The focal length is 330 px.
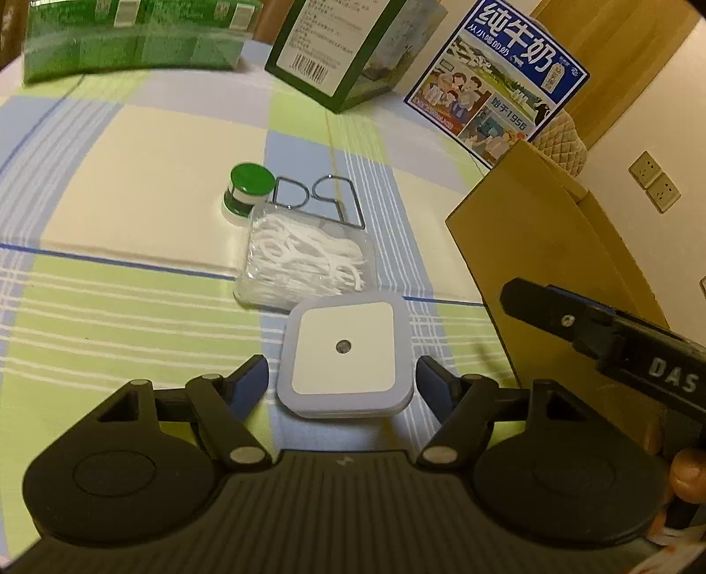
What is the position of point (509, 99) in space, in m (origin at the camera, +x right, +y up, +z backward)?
(0.282, 0.310, -0.449)

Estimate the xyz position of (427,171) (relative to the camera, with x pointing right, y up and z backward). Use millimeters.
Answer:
(107, 142, -401)

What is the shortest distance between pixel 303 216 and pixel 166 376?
12.7 cm

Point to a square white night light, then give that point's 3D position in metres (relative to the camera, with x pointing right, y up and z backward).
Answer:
(344, 353), at (0.000, -0.034, -0.152)

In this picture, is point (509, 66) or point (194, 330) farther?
point (509, 66)

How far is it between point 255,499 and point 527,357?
0.272 meters

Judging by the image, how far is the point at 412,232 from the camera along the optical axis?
0.303m

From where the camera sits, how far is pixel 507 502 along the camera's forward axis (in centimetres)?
4.3

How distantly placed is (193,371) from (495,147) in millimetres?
580

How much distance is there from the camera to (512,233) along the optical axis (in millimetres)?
269

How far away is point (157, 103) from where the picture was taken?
0.776 feet

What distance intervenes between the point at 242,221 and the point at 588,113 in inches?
36.46

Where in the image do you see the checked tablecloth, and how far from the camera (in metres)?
(133, 247), 0.164 metres

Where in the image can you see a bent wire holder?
(327, 194)

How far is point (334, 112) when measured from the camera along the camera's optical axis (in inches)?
14.60

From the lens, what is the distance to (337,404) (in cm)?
13.8

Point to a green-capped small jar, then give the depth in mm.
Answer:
(247, 190), 190 mm

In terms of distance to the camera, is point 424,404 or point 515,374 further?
point 515,374

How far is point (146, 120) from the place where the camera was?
0.722ft

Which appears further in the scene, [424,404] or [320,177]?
[320,177]

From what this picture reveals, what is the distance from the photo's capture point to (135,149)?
0.199m
